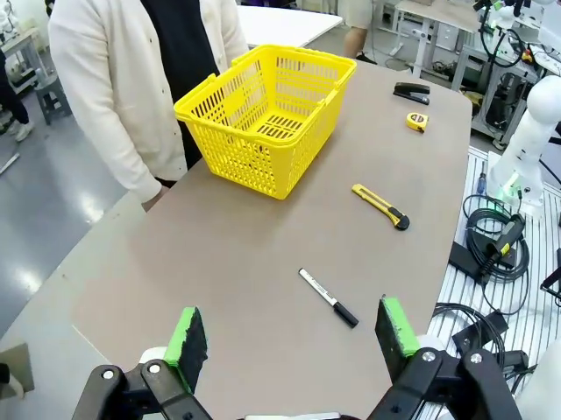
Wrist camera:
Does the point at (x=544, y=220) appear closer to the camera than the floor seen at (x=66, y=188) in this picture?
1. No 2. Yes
2
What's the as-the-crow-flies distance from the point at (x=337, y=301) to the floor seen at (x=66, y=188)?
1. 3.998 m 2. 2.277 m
2
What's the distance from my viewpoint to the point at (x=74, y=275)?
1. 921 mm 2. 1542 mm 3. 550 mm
2
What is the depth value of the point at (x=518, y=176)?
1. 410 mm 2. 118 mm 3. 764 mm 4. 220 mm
3
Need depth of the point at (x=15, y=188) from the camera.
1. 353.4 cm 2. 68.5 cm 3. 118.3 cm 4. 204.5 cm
4
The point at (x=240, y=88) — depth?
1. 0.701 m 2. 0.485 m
1
